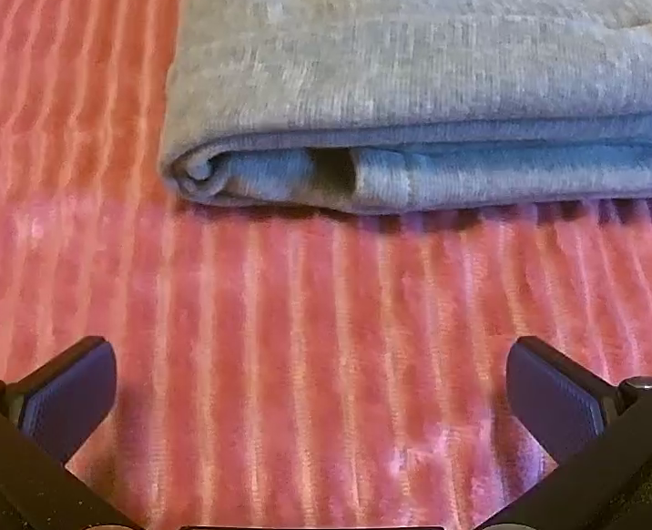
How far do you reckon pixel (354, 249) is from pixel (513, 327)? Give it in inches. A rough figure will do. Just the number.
2
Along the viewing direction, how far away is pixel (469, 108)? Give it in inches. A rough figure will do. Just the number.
7
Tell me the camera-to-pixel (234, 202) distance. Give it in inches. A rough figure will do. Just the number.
8
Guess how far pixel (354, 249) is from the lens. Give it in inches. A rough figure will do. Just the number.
8
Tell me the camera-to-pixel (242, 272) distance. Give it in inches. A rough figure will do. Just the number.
8
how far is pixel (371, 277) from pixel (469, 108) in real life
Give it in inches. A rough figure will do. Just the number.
2
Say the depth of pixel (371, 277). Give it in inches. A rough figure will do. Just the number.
8
